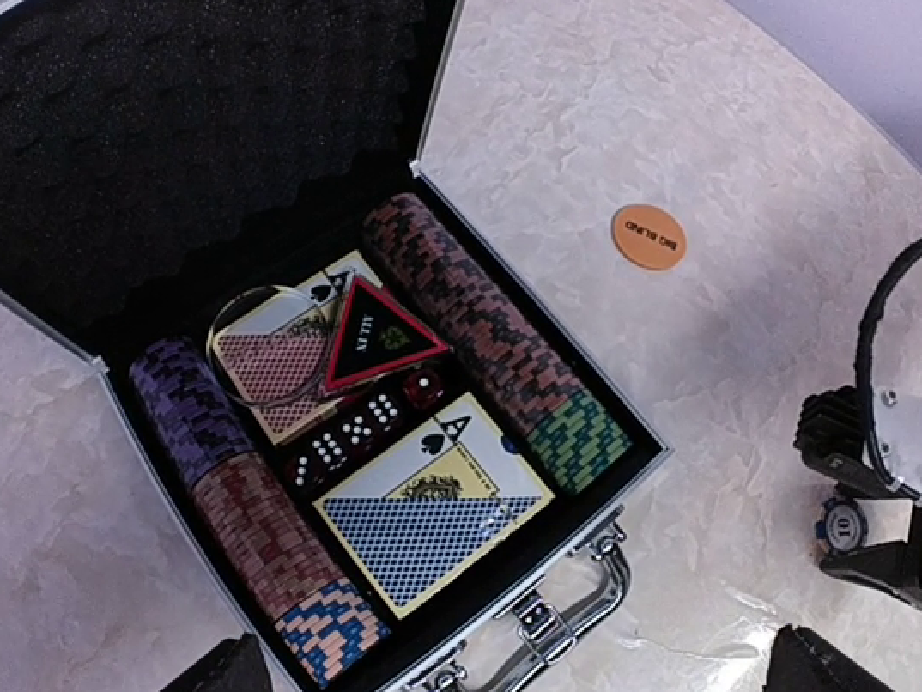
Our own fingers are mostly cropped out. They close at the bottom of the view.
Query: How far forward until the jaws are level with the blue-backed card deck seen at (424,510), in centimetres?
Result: 14.7 centimetres
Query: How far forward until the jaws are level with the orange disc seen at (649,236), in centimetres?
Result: 30.6 centimetres
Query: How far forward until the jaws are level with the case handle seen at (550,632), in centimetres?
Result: 11.9 centimetres
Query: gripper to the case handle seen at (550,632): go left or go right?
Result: Right
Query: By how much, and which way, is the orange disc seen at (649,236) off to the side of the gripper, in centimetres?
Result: Right 8.9 centimetres
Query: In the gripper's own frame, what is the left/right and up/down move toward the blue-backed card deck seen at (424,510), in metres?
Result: Left 0.037 metres, down 0.082 metres
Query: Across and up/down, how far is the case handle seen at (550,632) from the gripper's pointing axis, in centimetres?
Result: Right 1.8 centimetres, down 13.2 centimetres
